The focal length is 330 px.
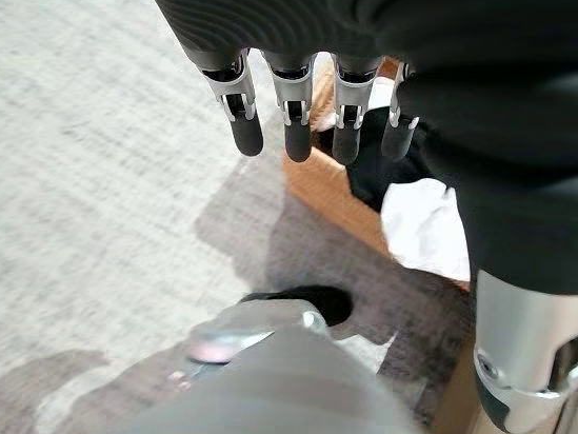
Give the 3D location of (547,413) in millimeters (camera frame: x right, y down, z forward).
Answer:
(67, 51, 80)

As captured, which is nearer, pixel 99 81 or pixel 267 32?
pixel 267 32

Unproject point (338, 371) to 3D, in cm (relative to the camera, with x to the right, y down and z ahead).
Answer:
(3.1, 9.6, 20.1)

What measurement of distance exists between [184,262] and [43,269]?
0.682 feet

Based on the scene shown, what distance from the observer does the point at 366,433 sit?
5.81 inches

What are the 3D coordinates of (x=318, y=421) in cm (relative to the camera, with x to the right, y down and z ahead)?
(1.4, 9.7, 15.3)

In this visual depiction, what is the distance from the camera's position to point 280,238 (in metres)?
0.597

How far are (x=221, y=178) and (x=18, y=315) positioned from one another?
0.369 metres

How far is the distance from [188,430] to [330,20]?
0.177 metres

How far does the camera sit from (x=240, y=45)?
0.295ft

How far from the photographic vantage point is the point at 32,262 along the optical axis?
1.805 ft

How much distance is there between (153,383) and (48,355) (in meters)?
0.158

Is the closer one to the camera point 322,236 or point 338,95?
point 338,95

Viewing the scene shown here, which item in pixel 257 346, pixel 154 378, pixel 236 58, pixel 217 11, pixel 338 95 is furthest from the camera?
pixel 154 378

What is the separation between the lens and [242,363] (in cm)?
22.3

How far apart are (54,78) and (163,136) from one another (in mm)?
205

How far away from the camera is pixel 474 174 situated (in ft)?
0.191

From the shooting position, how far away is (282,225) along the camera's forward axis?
0.602 m

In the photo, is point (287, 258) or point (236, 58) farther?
point (287, 258)

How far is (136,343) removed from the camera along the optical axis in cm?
54.0

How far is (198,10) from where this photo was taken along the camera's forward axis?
0.079 m

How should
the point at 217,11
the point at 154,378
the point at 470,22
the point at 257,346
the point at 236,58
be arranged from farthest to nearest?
the point at 154,378
the point at 257,346
the point at 236,58
the point at 217,11
the point at 470,22

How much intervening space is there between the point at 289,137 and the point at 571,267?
142 mm
